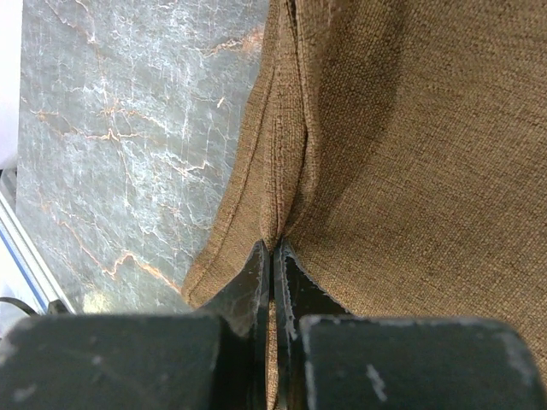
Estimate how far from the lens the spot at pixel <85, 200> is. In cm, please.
32.2 centimetres
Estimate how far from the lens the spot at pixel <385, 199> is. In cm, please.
14.5 centimetres
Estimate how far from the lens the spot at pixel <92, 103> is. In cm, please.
28.2 centimetres
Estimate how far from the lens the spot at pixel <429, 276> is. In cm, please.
14.0 centimetres
